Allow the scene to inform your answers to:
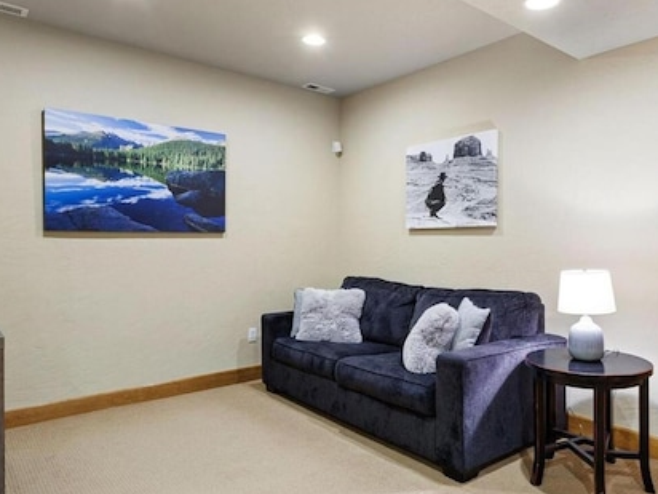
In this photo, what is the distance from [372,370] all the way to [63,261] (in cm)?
226

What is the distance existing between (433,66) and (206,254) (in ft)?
7.79

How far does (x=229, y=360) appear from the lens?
454 centimetres

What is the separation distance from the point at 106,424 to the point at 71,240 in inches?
49.4

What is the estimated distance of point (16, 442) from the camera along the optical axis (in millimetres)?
3407

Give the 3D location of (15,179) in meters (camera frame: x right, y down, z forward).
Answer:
(-1.98, -0.43, 3.68)

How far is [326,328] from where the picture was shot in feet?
13.2

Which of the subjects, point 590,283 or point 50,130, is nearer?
point 590,283

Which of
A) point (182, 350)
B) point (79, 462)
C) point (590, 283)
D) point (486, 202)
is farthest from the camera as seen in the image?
point (182, 350)

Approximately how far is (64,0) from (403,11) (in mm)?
1999

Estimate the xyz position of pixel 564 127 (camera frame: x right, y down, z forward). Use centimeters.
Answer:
(149, -76, 317)

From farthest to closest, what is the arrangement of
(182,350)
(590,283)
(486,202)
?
(182,350), (486,202), (590,283)

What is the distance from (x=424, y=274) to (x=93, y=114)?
8.78 feet

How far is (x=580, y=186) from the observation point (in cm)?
307

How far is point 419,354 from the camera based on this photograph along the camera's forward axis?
2.95 metres

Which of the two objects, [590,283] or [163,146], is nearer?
[590,283]

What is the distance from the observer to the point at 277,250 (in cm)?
479

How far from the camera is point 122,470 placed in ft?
9.58

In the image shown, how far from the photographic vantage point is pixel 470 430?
8.29 ft

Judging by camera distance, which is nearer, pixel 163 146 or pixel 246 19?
pixel 246 19

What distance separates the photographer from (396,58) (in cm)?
402

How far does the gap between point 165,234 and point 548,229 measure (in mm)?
2834

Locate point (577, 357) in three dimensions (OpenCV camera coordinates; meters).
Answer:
(1.26, 0.56, 2.51)
